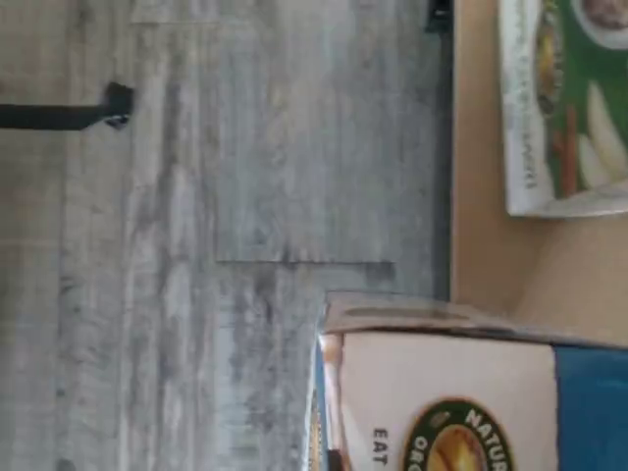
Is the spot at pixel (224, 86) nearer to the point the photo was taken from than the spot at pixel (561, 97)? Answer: nope
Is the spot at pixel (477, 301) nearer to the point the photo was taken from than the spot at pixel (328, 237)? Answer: yep
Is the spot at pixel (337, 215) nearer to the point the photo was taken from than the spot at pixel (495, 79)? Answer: nope
